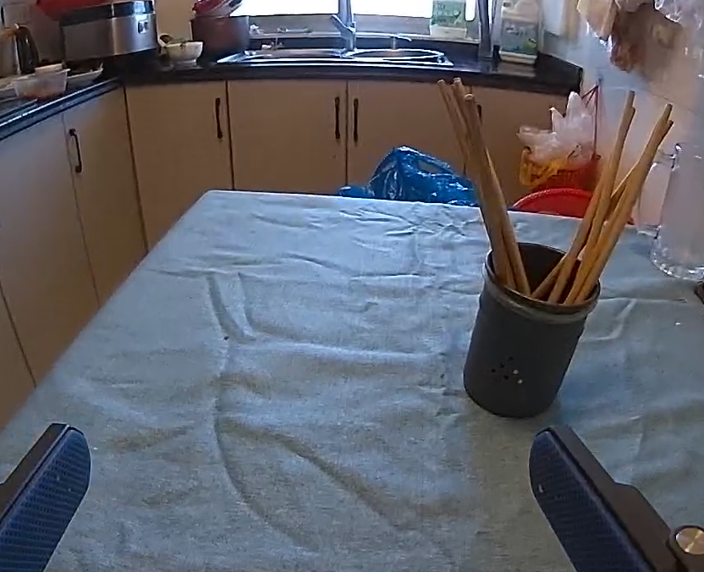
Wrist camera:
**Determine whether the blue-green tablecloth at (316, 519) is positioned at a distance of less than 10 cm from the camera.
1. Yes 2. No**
2. No

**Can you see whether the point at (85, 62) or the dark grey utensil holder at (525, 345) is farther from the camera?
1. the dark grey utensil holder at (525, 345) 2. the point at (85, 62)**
2. the point at (85, 62)

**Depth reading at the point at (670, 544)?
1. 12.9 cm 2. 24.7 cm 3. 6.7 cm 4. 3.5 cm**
3. 6.7 cm

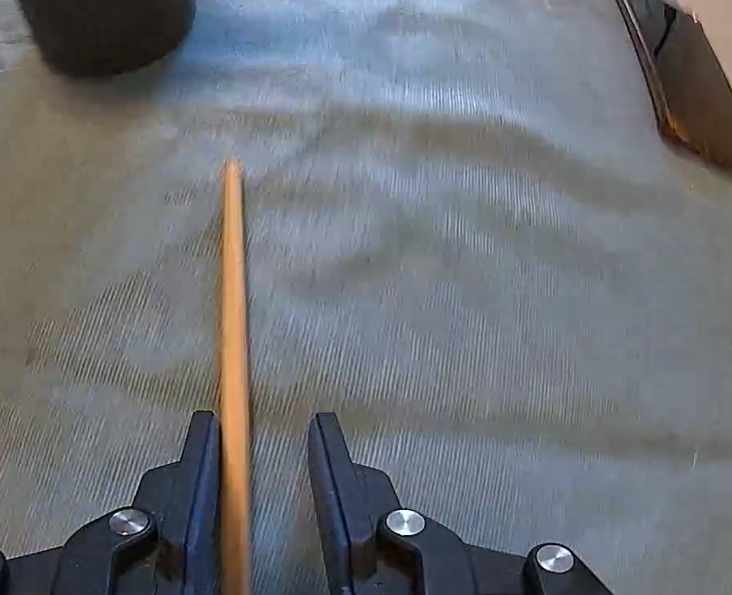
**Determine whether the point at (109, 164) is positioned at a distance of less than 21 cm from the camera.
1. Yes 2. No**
1. Yes

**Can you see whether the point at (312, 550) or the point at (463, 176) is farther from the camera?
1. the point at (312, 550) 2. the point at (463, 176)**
2. the point at (463, 176)

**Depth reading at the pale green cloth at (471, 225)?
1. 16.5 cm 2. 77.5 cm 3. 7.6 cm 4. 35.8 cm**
1. 16.5 cm

